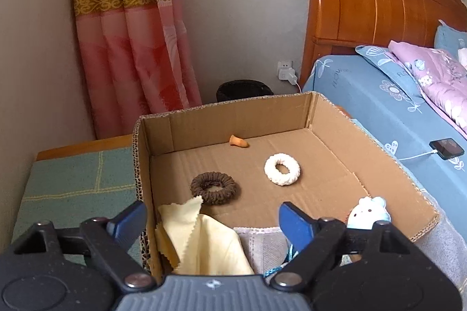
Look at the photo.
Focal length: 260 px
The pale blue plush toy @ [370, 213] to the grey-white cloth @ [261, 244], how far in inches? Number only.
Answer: 4.2
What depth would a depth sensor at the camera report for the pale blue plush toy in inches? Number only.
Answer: 7.7
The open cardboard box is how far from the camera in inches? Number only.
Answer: 8.9
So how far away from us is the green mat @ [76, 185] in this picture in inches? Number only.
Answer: 11.7
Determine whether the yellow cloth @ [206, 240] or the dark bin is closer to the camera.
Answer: yellow cloth
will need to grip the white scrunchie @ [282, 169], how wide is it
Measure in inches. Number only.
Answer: 1.7
